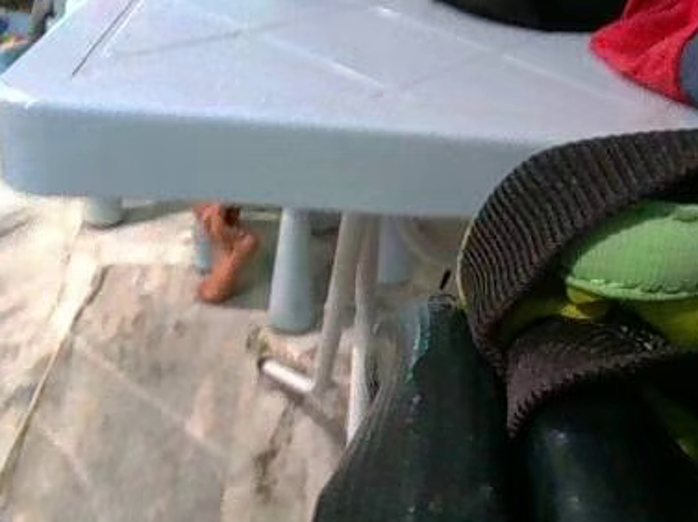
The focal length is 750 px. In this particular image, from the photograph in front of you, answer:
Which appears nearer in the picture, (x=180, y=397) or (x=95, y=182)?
(x=95, y=182)

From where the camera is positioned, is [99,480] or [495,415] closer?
[495,415]

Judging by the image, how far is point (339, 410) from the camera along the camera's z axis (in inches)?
48.49

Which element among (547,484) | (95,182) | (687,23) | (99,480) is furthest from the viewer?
(99,480)

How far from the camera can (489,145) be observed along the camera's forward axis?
31.9 centimetres

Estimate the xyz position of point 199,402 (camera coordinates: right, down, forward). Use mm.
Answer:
(-238, 229, 1233)

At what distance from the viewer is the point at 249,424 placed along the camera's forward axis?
1.20 metres

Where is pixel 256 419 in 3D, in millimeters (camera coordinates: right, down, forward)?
(-144, 252, 1206)

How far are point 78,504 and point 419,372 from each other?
110.7cm

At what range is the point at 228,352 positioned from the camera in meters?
1.34

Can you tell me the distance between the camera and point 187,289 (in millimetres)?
1492

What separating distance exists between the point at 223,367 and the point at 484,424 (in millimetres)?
1274

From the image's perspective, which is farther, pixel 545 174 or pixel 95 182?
pixel 95 182

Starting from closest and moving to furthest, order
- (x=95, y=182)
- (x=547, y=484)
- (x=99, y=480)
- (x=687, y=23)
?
(x=547, y=484) < (x=95, y=182) < (x=687, y=23) < (x=99, y=480)

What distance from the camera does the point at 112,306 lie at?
4.720 feet

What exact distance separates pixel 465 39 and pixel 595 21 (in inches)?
4.44

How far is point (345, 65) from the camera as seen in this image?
1.274 ft

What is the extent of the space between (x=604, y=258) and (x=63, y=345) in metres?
1.37

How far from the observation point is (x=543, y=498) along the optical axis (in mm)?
59

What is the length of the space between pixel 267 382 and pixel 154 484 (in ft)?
0.85

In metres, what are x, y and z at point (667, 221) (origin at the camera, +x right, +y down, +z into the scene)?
(0.030, -0.004, 0.068)

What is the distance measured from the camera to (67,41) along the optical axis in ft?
1.24
